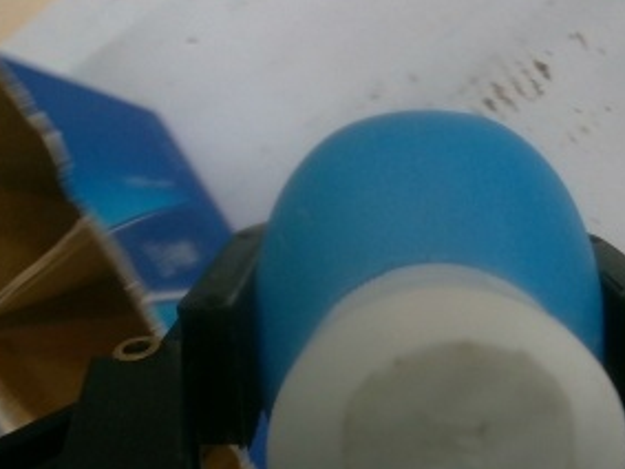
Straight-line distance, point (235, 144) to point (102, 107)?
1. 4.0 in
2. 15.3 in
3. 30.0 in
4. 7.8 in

1.

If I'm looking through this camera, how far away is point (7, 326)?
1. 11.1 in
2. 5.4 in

1.

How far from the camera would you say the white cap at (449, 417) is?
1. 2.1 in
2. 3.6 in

1.

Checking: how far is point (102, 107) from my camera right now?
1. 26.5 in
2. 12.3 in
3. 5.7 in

2.

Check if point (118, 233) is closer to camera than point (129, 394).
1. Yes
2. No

2.

